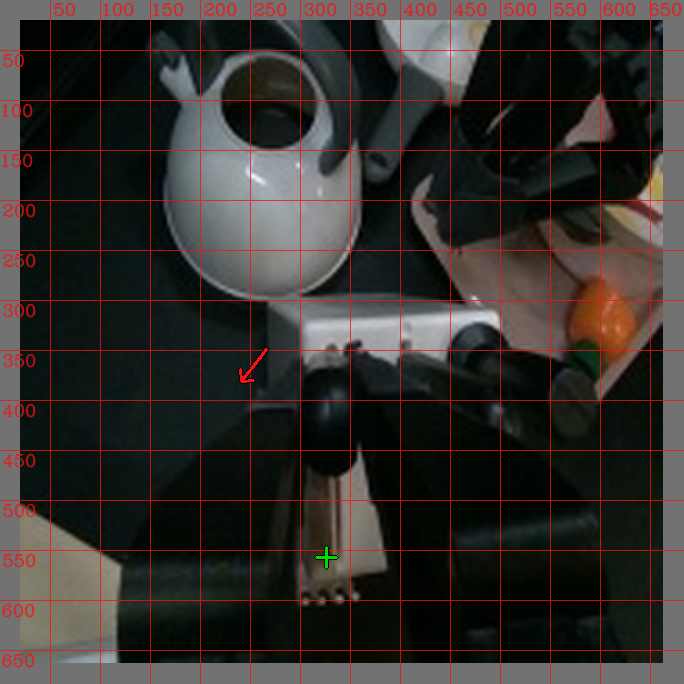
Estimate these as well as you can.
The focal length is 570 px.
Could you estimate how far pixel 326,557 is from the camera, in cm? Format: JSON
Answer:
{"value_cm": 19.6}
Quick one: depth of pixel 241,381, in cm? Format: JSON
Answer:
{"value_cm": 32.6}
